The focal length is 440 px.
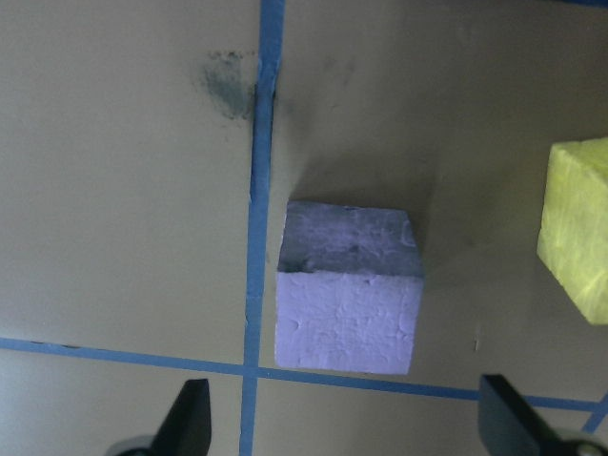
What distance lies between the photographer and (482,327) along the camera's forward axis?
0.864 feet

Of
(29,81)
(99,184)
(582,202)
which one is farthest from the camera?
(99,184)

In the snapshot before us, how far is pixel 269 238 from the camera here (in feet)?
0.79

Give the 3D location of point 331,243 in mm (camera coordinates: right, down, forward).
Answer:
(12, 7, 194)

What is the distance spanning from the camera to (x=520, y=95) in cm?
19.5

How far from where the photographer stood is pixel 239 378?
0.972ft

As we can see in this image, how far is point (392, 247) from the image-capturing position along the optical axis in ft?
0.64

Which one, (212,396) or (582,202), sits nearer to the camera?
(582,202)

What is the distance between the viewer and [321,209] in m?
0.22

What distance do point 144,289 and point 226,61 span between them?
14.2 cm

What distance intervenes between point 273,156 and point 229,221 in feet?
0.15

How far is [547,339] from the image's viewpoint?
0.870ft

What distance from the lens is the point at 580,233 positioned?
187 millimetres

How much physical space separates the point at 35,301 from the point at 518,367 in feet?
1.00

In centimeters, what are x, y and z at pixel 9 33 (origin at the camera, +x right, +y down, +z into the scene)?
(-13.0, -8.6, 19.4)

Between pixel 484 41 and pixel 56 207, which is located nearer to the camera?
pixel 484 41

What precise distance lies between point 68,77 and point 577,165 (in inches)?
9.01

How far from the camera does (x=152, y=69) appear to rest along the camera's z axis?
198 millimetres

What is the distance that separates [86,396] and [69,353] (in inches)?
1.66

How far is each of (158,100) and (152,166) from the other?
0.03 m

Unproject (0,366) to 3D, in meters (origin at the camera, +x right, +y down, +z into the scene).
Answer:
(-0.208, 0.095, 0.303)

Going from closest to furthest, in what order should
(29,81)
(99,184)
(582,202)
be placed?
(582,202)
(29,81)
(99,184)

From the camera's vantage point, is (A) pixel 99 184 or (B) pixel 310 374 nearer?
(A) pixel 99 184
